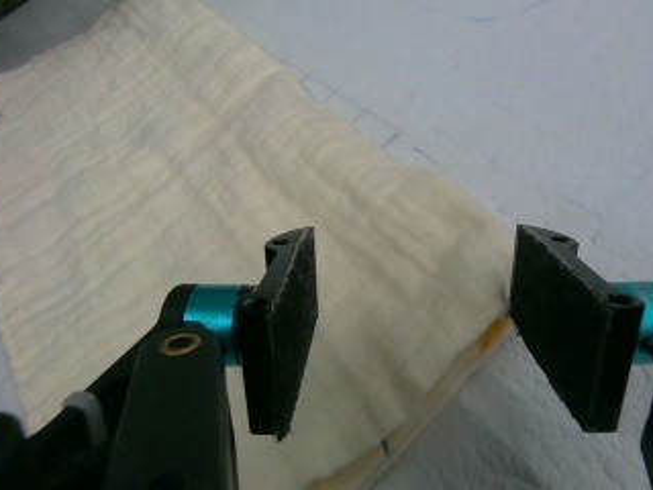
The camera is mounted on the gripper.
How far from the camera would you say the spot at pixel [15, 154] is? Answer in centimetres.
24 cm
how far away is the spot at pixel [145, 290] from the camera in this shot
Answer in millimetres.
166 mm
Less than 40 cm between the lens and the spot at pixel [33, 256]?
yes
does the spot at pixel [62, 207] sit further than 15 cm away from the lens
yes
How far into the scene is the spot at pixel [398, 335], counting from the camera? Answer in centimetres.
13 cm
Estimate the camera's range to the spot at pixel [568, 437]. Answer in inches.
4 in
